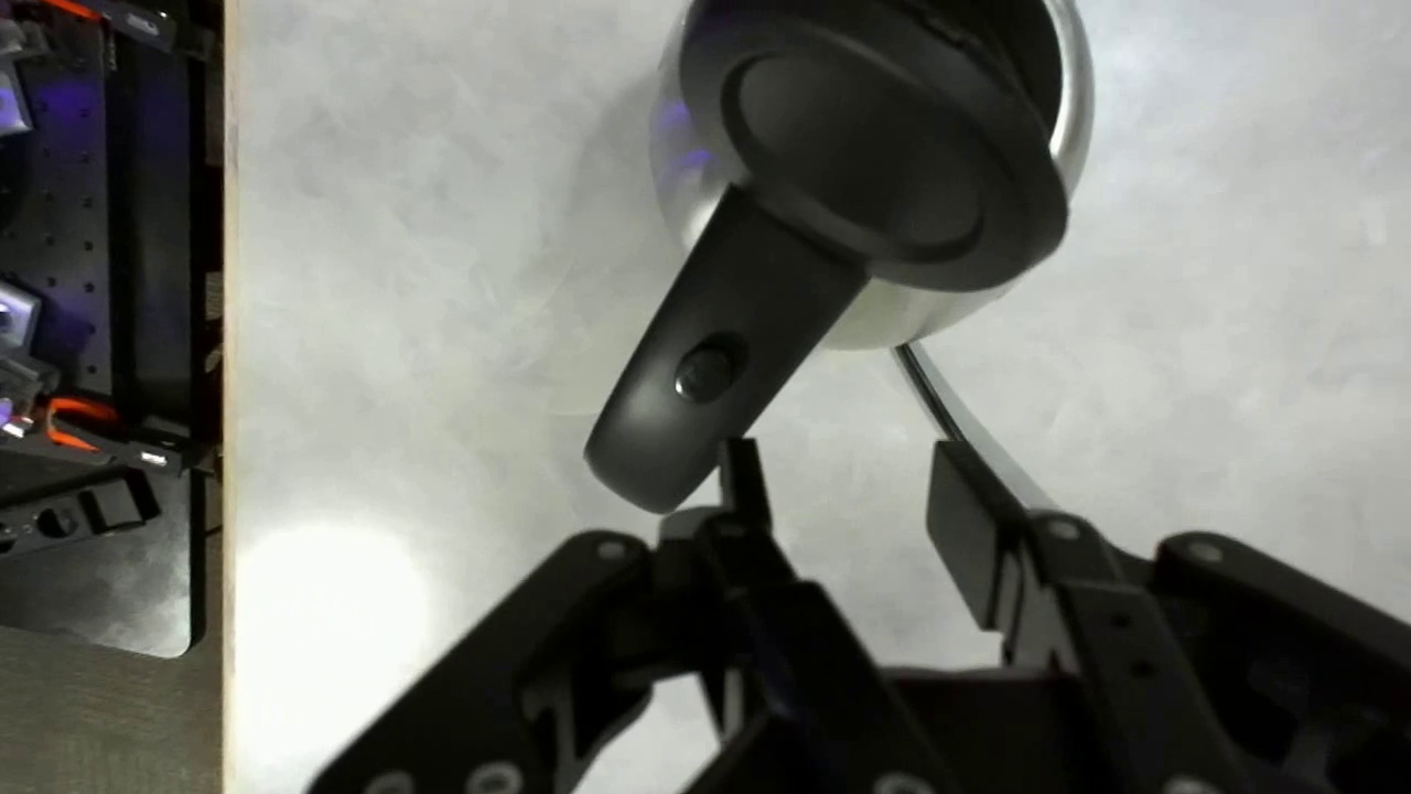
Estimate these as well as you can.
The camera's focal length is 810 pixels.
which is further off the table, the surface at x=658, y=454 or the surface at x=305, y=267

the surface at x=658, y=454

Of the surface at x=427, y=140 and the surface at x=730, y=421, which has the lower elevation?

the surface at x=427, y=140

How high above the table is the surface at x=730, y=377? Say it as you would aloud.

twenty-three centimetres

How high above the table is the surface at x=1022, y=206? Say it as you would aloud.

twenty-eight centimetres

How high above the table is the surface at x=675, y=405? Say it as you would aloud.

twenty-three centimetres

